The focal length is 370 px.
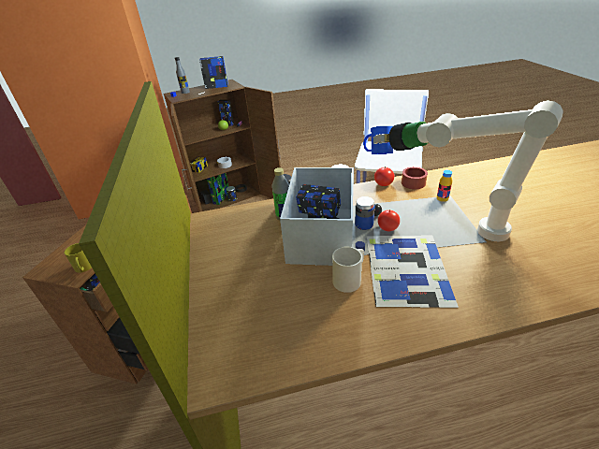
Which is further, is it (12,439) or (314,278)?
(12,439)

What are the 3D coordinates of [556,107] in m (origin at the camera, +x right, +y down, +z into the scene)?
(0.636, -0.291, 0.906)

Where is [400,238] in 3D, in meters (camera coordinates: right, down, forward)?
(0.324, 0.044, 1.180)

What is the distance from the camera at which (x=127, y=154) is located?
0.701 meters

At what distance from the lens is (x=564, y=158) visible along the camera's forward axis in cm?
152.3

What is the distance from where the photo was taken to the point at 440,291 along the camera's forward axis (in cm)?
99.0

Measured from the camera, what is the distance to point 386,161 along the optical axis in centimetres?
251.1

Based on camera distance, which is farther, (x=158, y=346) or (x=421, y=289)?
(x=421, y=289)

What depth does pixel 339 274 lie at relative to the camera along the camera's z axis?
0.981m

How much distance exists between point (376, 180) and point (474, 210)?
36.2 cm

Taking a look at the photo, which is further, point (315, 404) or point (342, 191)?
point (315, 404)

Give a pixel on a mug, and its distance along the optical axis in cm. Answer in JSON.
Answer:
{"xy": [347, 274], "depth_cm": 97.0}

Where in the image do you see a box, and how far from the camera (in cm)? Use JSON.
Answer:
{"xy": [318, 200], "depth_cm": 111.7}

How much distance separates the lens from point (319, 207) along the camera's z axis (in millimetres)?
1136

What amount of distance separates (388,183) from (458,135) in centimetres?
42.7

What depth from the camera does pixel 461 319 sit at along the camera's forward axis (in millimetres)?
915

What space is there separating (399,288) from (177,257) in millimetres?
609

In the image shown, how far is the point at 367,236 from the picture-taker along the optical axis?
119.8 cm

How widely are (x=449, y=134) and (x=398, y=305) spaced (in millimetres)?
482
